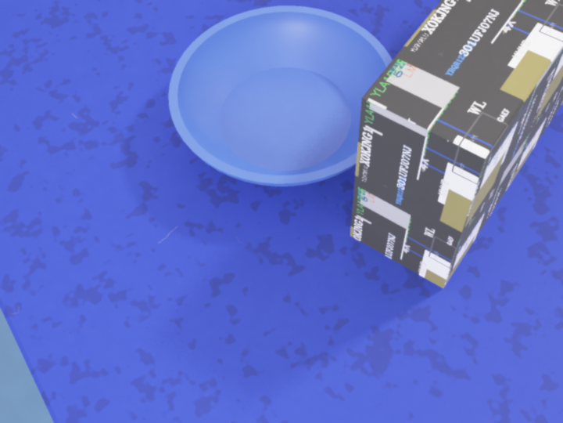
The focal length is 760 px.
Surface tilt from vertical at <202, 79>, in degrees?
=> 41
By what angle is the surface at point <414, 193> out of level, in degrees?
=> 90
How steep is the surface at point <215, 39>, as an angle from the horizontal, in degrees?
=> 67
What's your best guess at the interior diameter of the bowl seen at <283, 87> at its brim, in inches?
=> 4
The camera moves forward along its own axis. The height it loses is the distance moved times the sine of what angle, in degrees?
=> 58
